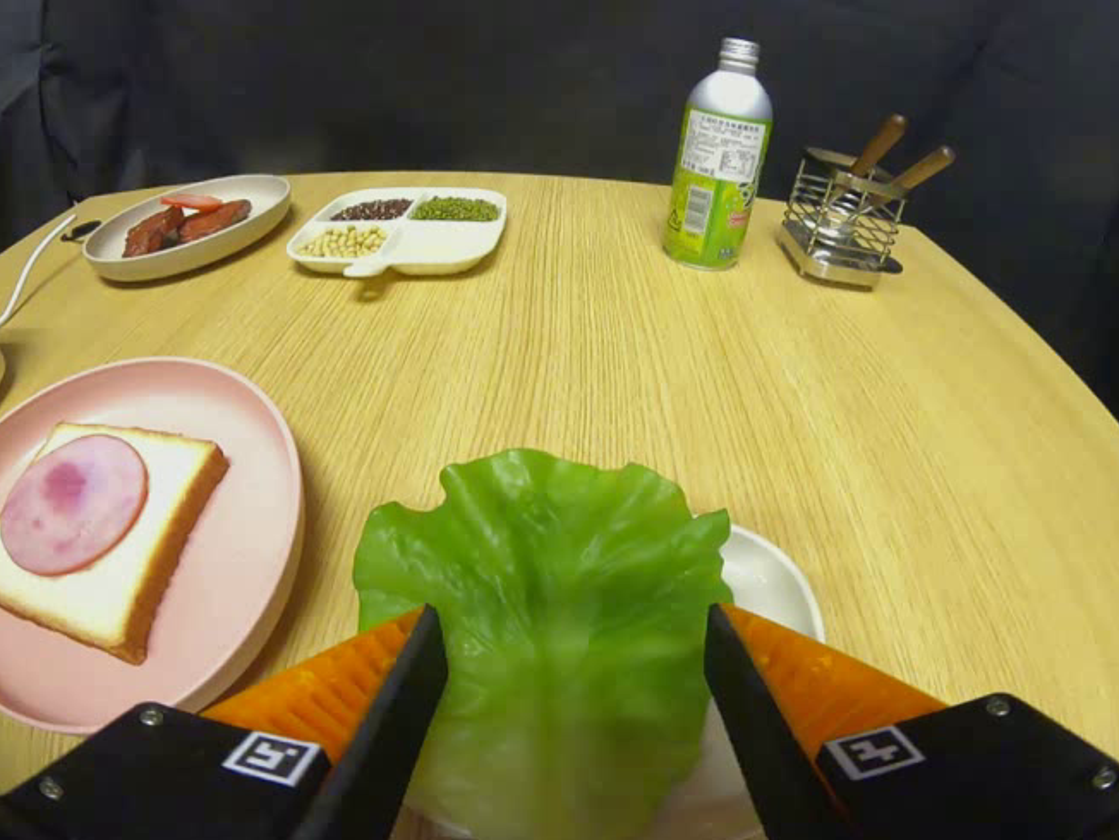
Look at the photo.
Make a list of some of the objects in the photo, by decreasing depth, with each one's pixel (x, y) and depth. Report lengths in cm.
- white plate: [268, 193], 45.5 cm
- metal wire basket: [840, 227], 38.7 cm
- white divided dish: [412, 248], 37.7 cm
- green bottle: [726, 124], 33.2 cm

